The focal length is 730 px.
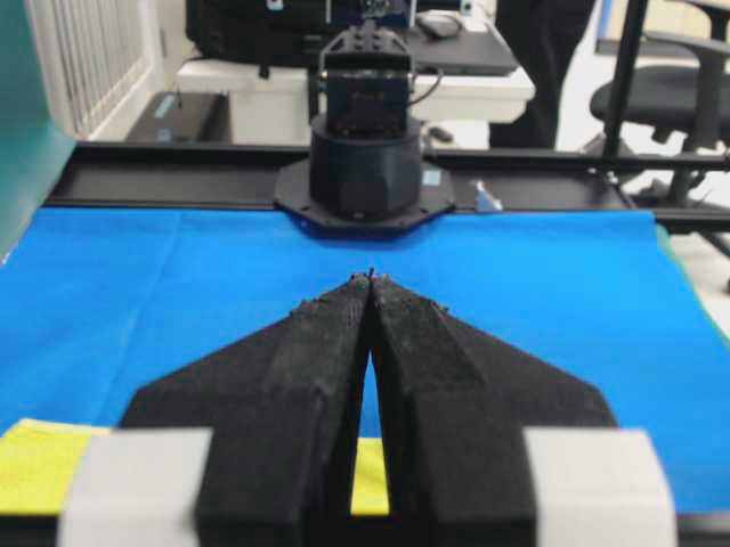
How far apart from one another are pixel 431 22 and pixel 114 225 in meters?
0.879

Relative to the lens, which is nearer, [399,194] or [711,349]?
[711,349]

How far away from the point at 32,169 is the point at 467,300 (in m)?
0.504

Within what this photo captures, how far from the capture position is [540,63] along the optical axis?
1794 millimetres

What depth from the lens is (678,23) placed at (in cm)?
296.2

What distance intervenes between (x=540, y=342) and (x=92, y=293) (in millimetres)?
588

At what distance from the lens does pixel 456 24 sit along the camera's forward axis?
4.741ft

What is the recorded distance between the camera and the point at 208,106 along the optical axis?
4.225 feet

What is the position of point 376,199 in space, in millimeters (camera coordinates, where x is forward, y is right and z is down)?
(759, 26, -72)

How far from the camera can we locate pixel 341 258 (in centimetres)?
72.3

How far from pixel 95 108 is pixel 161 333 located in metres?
1.158

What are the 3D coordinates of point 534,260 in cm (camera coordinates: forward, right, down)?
(72.4, 18.2, -0.8)

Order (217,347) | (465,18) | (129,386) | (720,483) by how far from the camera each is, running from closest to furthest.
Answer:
1. (720,483)
2. (129,386)
3. (217,347)
4. (465,18)

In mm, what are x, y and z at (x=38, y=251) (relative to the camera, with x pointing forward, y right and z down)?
(728, -316, -18)

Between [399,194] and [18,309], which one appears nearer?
[18,309]

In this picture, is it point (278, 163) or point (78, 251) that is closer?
point (78, 251)

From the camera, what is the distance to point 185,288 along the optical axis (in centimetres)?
67.1

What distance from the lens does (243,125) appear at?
1323mm

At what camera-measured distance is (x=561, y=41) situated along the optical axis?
178.1 centimetres

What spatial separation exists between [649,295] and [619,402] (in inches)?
24.11

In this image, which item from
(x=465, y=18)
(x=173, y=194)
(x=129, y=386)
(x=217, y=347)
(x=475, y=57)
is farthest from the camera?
(x=465, y=18)

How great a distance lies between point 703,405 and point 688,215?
78.2 cm

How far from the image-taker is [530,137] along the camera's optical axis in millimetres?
1885
